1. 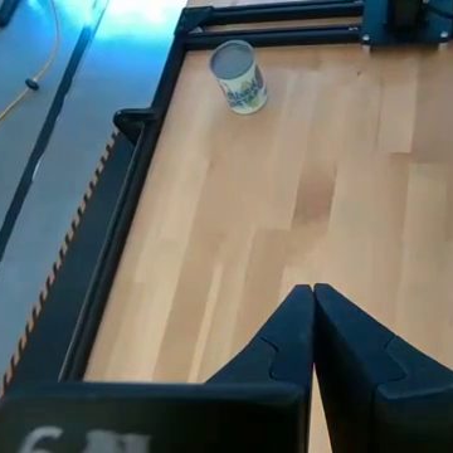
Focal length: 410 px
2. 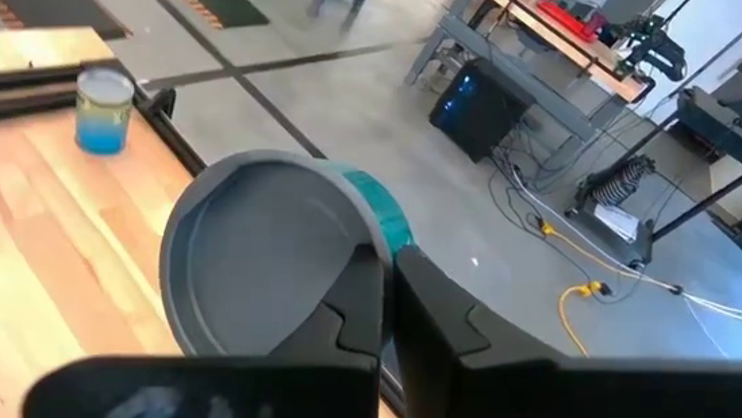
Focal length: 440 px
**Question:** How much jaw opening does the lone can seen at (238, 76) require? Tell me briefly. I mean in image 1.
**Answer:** 5.9 cm, roughly.

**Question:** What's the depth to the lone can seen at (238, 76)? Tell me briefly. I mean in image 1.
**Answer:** Roughly 54.9 cm from the viewpoint.

